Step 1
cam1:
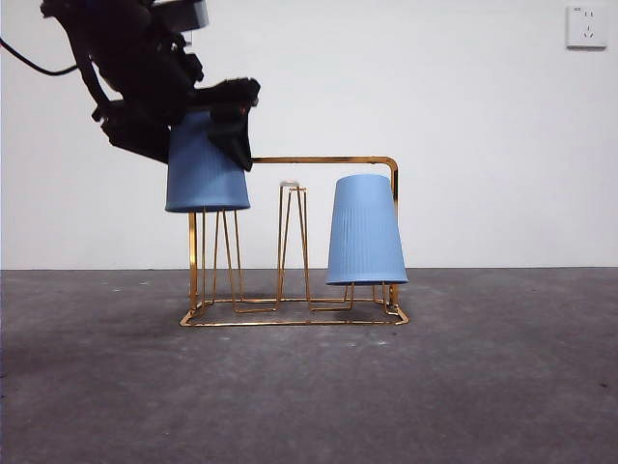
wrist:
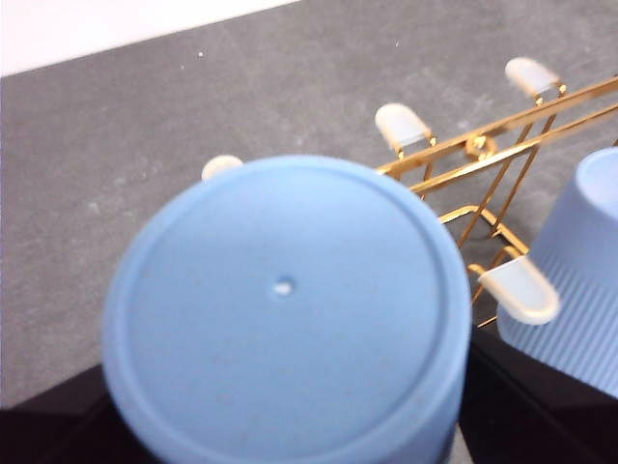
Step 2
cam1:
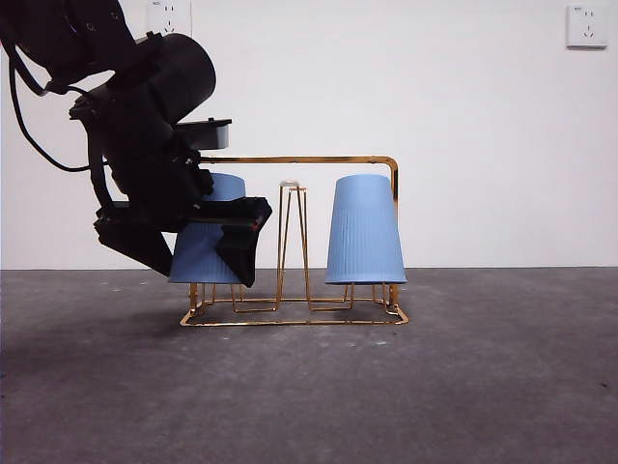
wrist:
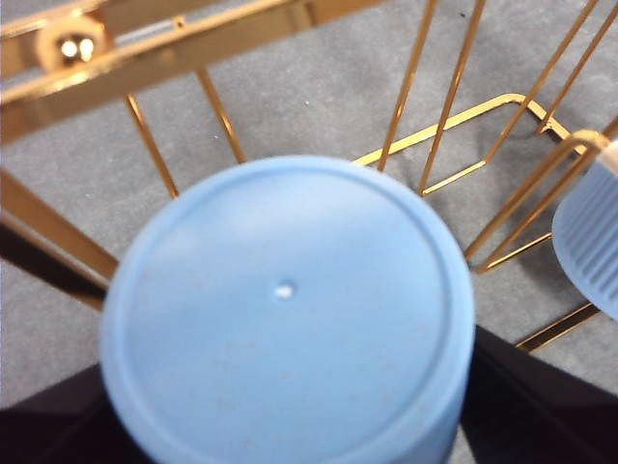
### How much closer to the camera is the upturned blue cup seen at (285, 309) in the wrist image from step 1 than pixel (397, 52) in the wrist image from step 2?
21.8 cm.

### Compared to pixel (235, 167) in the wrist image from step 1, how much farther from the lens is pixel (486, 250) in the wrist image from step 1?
About 24.5 cm.

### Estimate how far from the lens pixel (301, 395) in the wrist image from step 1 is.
About 6.8 cm.

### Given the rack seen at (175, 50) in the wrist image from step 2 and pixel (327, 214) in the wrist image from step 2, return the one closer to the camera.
The rack seen at (175, 50) in the wrist image from step 2.

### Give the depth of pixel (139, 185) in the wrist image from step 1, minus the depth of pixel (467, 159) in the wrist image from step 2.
12.6 cm.

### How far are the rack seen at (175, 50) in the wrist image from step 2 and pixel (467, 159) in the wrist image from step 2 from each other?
About 22.1 cm.

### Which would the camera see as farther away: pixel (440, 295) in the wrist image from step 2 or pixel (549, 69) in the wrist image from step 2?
Pixel (549, 69) in the wrist image from step 2.

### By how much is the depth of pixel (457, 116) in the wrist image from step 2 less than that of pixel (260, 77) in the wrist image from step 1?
19.7 cm.

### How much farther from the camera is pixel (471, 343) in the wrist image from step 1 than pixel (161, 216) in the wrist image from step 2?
2.7 cm.

